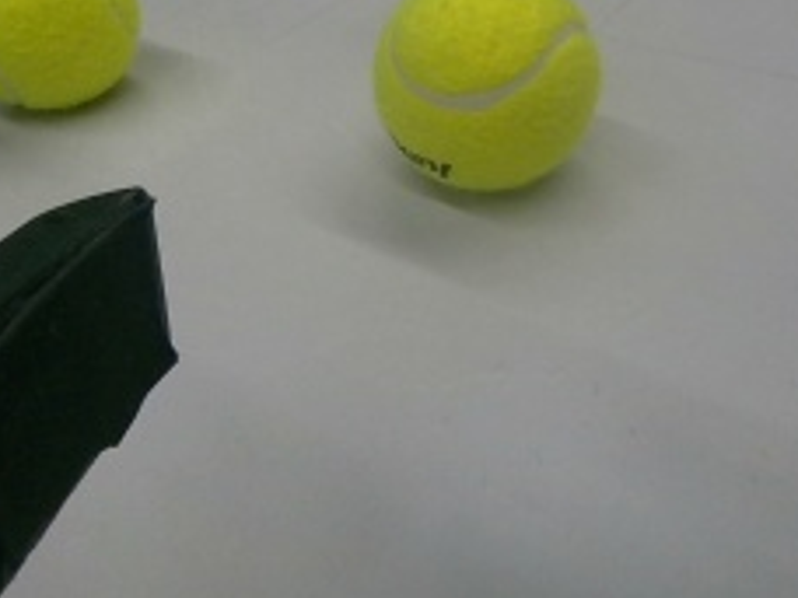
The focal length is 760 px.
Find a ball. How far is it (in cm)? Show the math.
Pixel: (484, 57)
Opposite edges: (376, 76), (600, 76)
Size in pixels = 600 - 376 = 224 px
True size ≈ 6.2 cm
Depth = focal length * true size / size in pixels = 760 * 6.2 / 224 = 21.0 cm
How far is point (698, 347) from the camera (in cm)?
18.9
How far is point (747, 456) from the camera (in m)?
0.164
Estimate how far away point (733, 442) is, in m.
0.167
